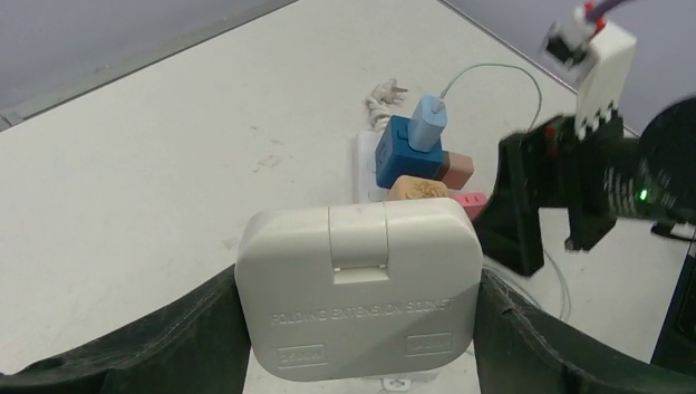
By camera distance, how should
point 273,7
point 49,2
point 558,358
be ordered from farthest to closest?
1. point 273,7
2. point 49,2
3. point 558,358

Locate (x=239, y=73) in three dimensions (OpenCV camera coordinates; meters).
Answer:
(-0.145, -0.165, 0.668)

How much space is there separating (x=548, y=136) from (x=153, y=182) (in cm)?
41.1

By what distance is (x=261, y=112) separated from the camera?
2.081 feet

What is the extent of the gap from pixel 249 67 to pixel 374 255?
60.6 centimetres

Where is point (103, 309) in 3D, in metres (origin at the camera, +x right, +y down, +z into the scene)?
(-0.221, 0.103, 0.446)

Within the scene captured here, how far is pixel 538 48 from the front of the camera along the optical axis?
901mm

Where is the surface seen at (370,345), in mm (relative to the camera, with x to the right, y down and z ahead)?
(7, 42, 134)

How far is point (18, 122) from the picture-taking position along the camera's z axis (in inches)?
21.83

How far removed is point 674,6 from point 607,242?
15.83 inches

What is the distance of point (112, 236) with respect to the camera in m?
0.49

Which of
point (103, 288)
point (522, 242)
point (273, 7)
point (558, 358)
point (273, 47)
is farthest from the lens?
point (273, 7)

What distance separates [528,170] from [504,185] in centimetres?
2.1

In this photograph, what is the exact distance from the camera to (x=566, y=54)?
0.978 feet

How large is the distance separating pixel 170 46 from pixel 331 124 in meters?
0.24

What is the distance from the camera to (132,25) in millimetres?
629

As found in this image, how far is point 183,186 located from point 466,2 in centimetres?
68.1

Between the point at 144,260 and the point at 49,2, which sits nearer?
the point at 144,260

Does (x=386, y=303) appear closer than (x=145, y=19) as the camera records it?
Yes

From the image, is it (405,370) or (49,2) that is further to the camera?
(49,2)

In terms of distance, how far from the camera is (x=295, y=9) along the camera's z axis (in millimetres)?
781

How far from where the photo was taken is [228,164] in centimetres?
57.4

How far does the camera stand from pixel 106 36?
61.2 cm
